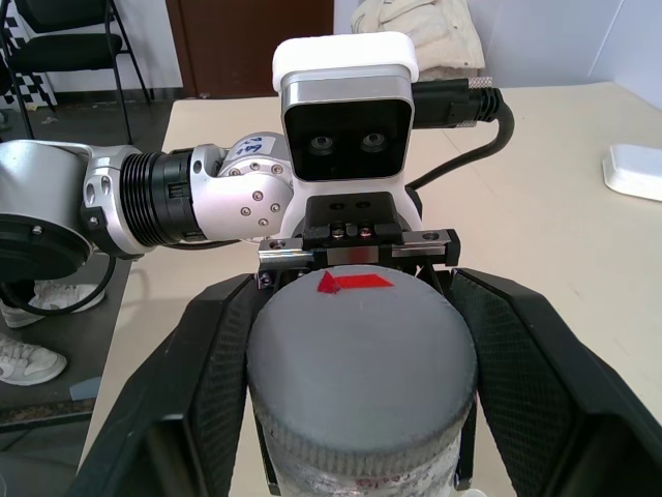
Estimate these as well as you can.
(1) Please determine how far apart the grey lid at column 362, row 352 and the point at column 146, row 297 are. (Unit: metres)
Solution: 0.313
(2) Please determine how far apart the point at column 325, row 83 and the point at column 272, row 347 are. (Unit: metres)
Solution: 0.077
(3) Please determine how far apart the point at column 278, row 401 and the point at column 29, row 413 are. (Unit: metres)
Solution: 1.207
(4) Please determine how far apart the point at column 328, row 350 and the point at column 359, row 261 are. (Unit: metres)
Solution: 0.061
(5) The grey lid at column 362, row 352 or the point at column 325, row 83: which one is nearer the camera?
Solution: grey lid at column 362, row 352
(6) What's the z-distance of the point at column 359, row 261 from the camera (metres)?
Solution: 0.137
